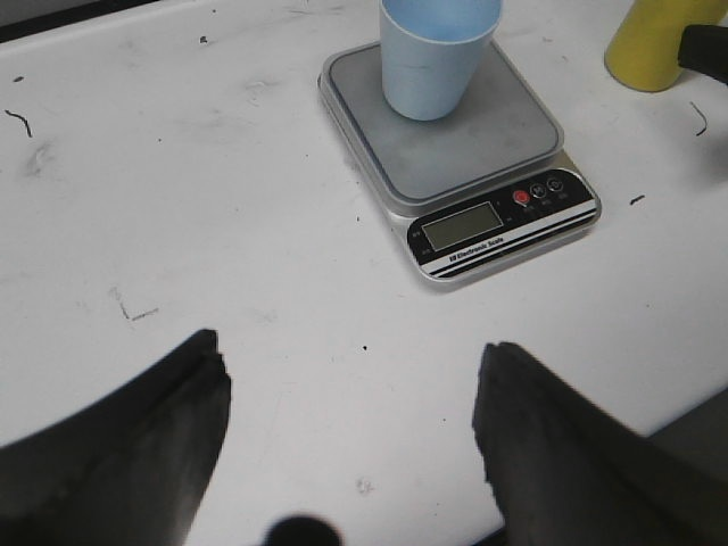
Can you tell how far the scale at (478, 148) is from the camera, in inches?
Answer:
15.5 in
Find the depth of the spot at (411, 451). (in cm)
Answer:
33.1 cm
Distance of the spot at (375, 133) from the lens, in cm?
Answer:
39.4 cm
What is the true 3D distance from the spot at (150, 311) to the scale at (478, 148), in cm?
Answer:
24.7 cm
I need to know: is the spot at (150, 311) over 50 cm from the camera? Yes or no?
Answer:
no
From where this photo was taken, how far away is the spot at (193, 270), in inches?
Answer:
14.8 in
